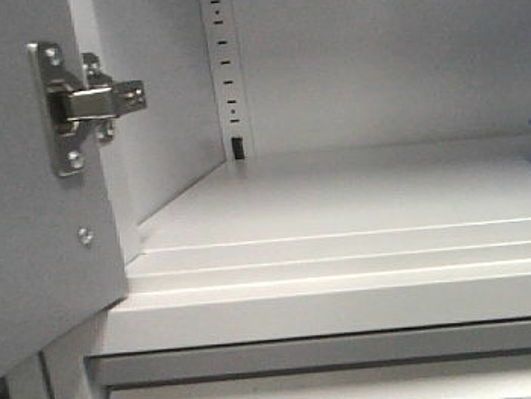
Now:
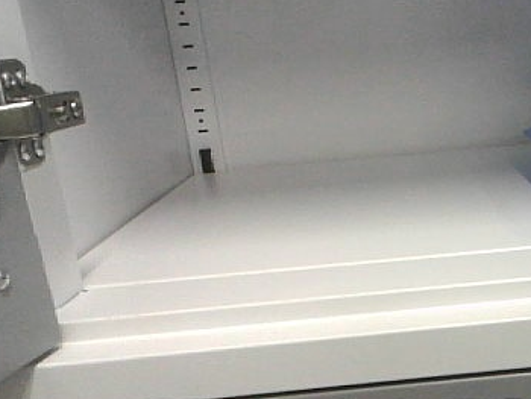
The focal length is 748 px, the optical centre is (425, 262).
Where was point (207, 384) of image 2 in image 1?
[252, 328]
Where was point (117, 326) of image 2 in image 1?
[175, 280]
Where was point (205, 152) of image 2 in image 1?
[237, 140]
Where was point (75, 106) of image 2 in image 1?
[139, 93]
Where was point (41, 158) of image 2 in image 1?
[111, 137]
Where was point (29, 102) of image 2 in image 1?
[107, 88]
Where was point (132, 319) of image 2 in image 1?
[188, 274]
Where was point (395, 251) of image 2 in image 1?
[411, 222]
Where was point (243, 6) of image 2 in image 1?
[271, 6]
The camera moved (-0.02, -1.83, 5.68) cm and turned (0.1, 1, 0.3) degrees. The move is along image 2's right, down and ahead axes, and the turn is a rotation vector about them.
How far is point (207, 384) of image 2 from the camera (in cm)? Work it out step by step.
In image 1: (252, 328)
Lens distortion: small
Corrected for the turn = (252, 328) rotated by (-0.1, -1, -0.3) degrees = (239, 331)
Parallax in y = 331 - 384 = -53 px
Pixels from centre = 331 - 262 = 69 px
Depth = (focal length × move down - pixels from centre × move ahead) / parallax = (748 × (-1.83) - 69 × 5.68) / (-53) = (-1368.84 - 391.92) / (-53) = -1760.76 / (-53) = 33.2 cm
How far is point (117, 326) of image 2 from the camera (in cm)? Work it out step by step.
In image 1: (175, 280)
Lens distortion: small
Corrected for the turn = (175, 280) rotated by (-0.1, -1, -0.3) degrees = (160, 283)
Parallax in x = 160 - 117 = 43 px
Pixels from centre = 160 - 425 = -265 px
Depth = (focal length × move right - pixels from centre × move ahead) / parallax = (748 × (-0.02) - (-265) × 5.68) / 43 = (-14.96 - (-1505.2)) / 43 = 1490.24 / 43 = 34.7 cm
